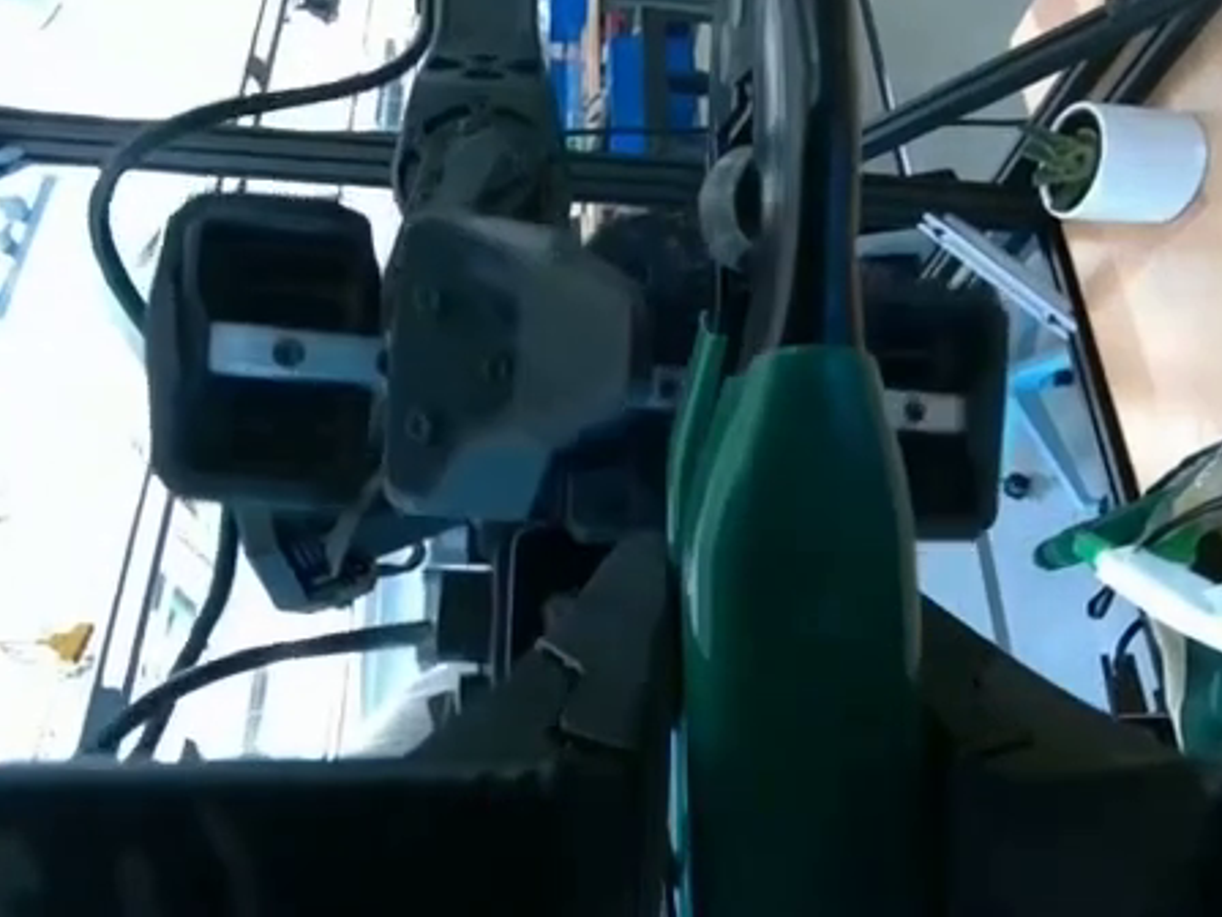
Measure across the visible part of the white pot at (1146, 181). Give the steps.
Real size ≈ 7.1 cm
Edges: (1120, 221), (1129, 106)
Size in pixels = √((1129 - 1120)² + (221 - 106)²) = 115 px
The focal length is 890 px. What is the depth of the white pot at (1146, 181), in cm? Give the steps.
Depth = focal length × real size / size in pixels = 890 × 7.1 / 115 = 54.9 cm
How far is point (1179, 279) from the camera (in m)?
0.585
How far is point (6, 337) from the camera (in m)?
2.463
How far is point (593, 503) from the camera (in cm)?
20.2
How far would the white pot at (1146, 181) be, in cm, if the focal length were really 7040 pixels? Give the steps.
Depth = focal length × real size / size in pixels = 7040 × 7.1 / 115 = 434.6 cm
